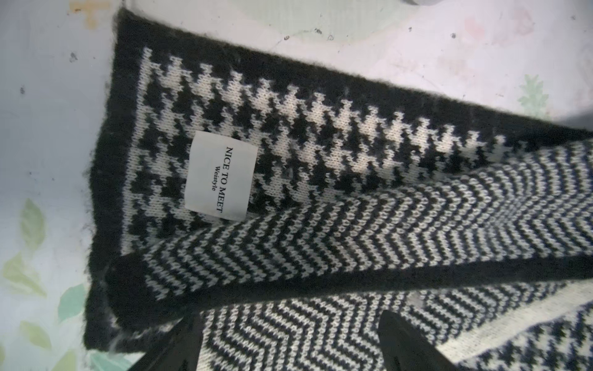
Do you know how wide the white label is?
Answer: The white label is approximately 4.1 cm in width.
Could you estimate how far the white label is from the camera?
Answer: Along the camera's viewing axis, the white label is 13.3 cm out.
